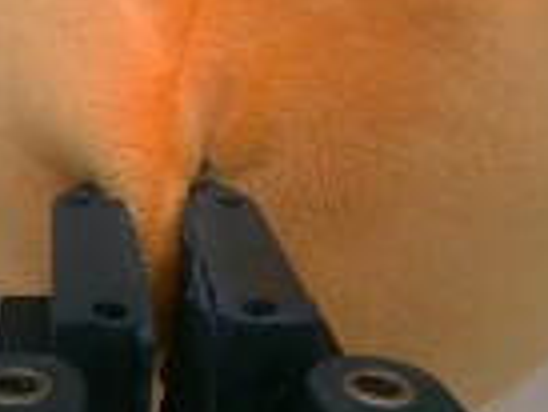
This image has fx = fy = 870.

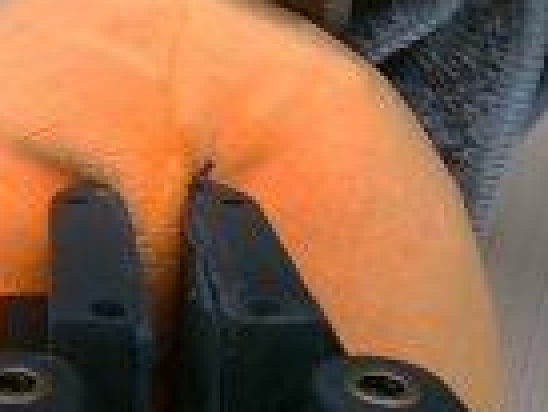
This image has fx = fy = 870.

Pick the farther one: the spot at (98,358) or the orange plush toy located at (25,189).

the orange plush toy located at (25,189)

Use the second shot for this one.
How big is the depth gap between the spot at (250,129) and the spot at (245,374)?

around 0.041m

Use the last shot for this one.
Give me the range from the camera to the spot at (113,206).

around 0.103m

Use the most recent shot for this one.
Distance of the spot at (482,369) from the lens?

around 0.140m

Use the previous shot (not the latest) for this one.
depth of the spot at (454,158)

around 0.134m

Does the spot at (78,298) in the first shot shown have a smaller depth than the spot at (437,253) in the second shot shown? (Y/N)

Y

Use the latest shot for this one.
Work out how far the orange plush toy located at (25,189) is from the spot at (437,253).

around 0.058m

